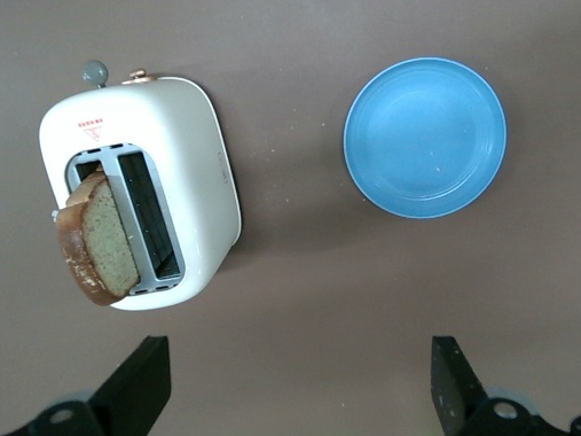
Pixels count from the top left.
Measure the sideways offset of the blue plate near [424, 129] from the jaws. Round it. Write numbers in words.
Right thirteen centimetres.
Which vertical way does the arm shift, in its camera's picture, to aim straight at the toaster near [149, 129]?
Up.
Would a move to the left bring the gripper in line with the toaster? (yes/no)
Yes.
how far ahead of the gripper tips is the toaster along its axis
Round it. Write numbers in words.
Twenty-five centimetres.
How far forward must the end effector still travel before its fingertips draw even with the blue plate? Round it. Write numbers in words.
Forty centimetres.
